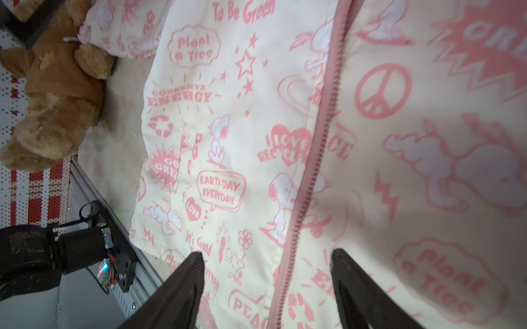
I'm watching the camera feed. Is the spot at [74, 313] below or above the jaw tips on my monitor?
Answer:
Below.
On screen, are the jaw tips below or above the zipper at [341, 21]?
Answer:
Below.
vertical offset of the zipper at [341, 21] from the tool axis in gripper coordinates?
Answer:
Up: 11.1 cm.
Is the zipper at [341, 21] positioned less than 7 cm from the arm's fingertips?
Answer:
No.
